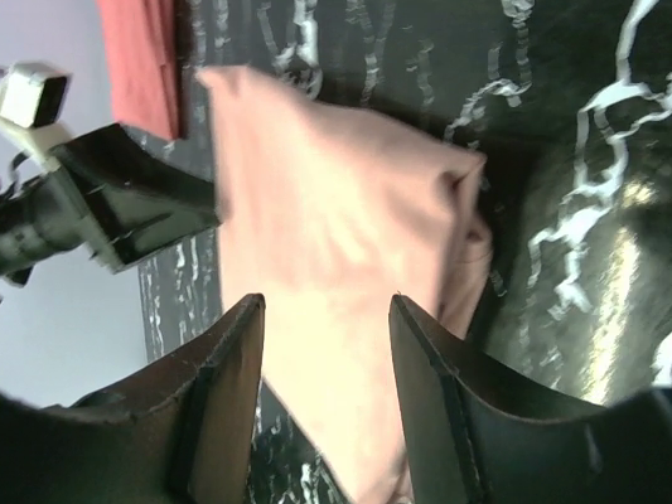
Is the spot at x=243, y=337 nearer to the camera than the spot at x=351, y=245, or the other way round? The spot at x=243, y=337.
In this image, is the spot at x=375, y=275 over 40 cm away from the camera? Nope.
Can you tell me whether the spot at x=267, y=129 or the spot at x=167, y=320 is closer to the camera? The spot at x=267, y=129.
